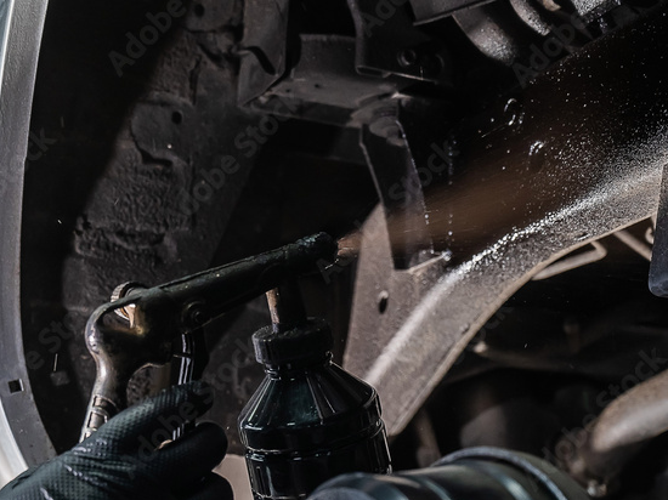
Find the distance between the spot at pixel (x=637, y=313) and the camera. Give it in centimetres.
82.3 cm.
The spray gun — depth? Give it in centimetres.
64.5 cm.
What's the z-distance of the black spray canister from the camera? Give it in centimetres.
64.2 cm.
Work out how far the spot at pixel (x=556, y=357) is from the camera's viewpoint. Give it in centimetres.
85.8 cm.
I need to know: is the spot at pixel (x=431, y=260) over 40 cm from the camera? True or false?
True.
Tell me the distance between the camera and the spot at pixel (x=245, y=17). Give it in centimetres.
82.8 cm.
